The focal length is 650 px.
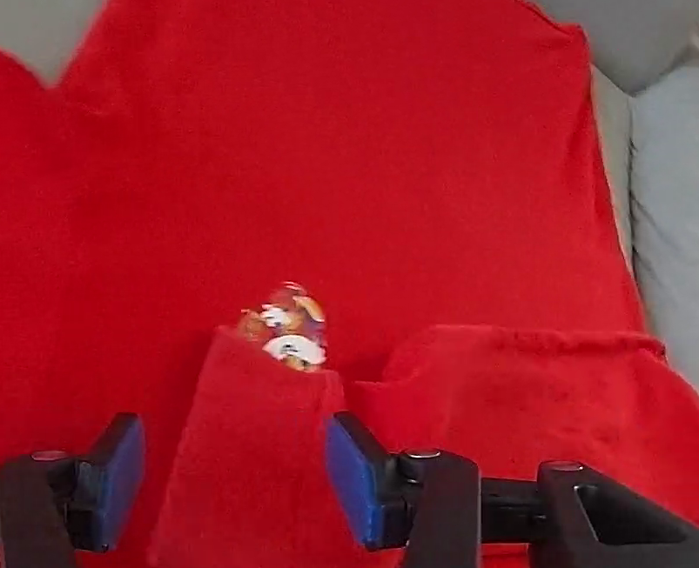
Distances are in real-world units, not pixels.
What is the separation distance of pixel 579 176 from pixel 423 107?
147 millimetres

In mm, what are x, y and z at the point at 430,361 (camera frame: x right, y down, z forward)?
(33, 31, 256)

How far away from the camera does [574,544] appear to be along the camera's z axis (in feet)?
0.250

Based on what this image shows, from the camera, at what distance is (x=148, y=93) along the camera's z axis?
0.250m

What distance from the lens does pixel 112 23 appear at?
0.254 m

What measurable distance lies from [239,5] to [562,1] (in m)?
0.384

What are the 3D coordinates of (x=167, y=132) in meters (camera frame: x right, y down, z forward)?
(-0.072, -0.061, 0.245)

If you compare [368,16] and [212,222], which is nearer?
[212,222]

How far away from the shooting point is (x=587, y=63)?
53.2 cm

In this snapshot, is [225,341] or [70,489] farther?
[225,341]

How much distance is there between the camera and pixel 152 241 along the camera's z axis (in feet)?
0.676

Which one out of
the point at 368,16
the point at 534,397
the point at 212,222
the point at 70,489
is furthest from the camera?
the point at 368,16

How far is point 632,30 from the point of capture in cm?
57.5

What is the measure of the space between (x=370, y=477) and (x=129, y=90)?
19.8 cm

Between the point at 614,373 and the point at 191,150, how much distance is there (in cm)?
26.1

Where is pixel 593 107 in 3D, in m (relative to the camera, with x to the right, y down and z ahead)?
(0.211, -0.147, 0.507)

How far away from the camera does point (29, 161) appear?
0.603ft

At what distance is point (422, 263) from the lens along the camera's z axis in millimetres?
304

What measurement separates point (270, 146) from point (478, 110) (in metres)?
0.179

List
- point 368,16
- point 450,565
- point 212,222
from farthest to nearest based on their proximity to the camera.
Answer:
point 368,16
point 212,222
point 450,565

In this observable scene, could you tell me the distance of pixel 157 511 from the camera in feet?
0.547

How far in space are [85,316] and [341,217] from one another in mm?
139

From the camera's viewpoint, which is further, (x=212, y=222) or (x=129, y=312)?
(x=212, y=222)
